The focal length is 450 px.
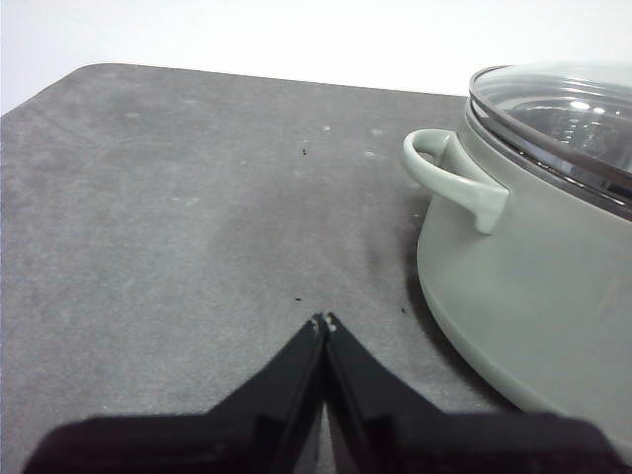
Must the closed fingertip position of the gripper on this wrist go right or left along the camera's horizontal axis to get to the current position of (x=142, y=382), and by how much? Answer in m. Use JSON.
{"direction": "left", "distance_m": 0.097}

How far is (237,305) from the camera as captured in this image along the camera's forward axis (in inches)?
11.65

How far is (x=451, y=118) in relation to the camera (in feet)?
2.140

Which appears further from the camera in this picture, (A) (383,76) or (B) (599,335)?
(A) (383,76)

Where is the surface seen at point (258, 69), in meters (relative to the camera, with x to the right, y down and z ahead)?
(-0.105, -0.272, 0.726)

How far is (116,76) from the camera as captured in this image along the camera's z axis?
0.667 metres

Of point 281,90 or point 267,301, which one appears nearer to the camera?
point 267,301

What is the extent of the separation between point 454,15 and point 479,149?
56.3 centimetres

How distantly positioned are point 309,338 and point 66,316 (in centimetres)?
22.3

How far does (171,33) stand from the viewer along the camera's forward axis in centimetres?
69.1

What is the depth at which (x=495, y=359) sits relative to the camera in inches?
9.02

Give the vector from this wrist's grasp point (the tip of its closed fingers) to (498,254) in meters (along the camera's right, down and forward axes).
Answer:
(0.084, -0.019, 0.083)

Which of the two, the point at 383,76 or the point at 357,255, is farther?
the point at 383,76

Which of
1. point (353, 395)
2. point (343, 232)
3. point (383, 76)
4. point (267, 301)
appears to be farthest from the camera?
point (383, 76)

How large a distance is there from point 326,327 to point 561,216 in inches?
4.79

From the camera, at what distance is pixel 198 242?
34.8 centimetres

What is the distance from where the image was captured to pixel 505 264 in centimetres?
21.3

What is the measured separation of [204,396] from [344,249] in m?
0.164

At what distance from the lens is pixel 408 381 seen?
260 millimetres

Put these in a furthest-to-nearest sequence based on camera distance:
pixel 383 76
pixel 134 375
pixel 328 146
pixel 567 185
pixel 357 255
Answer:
pixel 383 76
pixel 328 146
pixel 357 255
pixel 134 375
pixel 567 185

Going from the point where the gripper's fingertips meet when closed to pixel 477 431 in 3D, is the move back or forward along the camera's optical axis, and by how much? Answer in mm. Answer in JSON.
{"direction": "back", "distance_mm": 78}

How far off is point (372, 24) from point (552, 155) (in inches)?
23.17

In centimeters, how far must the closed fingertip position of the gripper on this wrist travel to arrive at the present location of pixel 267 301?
17.5

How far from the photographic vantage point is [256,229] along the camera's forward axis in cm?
37.2

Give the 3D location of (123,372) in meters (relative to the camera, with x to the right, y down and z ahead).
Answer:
(-0.108, 0.073, 0.245)

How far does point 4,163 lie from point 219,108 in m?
0.260

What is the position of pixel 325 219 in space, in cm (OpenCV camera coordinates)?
(0.2, -1.6, 39.4)
